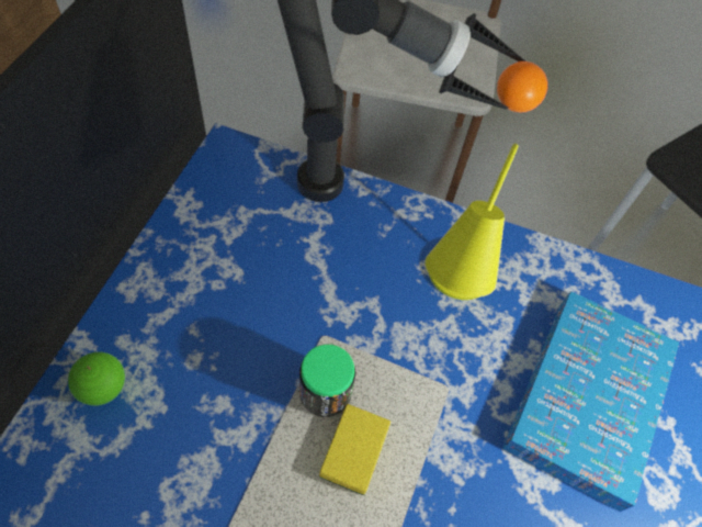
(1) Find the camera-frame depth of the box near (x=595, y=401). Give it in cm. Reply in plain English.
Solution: Approximately 97.8 cm.
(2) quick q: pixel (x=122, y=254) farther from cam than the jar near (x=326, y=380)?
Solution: yes
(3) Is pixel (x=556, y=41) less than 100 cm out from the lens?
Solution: no
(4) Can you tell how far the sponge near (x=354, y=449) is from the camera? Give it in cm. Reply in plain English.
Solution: 93.0 cm, roughly.
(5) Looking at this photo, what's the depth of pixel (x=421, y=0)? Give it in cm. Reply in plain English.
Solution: Maybe 188.1 cm.
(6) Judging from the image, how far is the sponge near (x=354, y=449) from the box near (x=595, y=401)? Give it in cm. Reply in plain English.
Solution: Best guess: 38.4 cm.
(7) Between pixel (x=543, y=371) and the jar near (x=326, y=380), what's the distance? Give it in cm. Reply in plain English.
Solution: Just about 35.6 cm.
